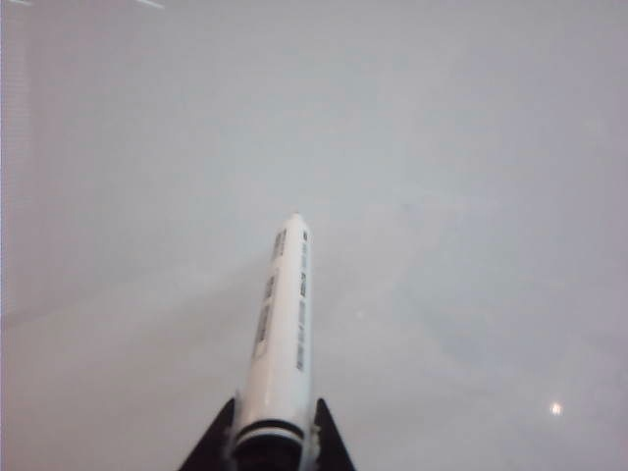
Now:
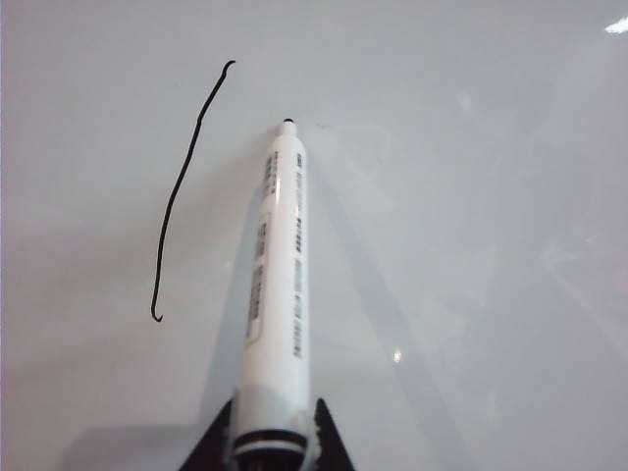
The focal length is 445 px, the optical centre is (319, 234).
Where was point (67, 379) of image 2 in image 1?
hidden
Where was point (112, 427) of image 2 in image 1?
hidden
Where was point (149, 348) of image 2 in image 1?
hidden
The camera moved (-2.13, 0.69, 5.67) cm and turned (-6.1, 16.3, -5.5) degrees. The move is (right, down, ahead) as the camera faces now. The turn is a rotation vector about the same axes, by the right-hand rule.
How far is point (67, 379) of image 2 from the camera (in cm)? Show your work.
Same point in image 1: hidden, so can't triangulate
Depth ≈ 25.0 cm
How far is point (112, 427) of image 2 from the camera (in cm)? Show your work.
Same point in image 1: hidden, so can't triangulate
Depth ≈ 25.1 cm
